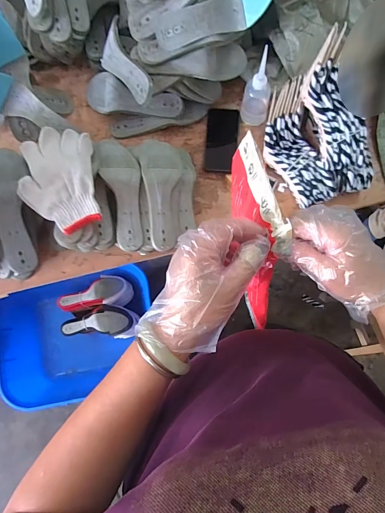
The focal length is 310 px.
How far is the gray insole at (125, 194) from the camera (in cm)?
63.8
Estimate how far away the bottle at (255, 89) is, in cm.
66.9
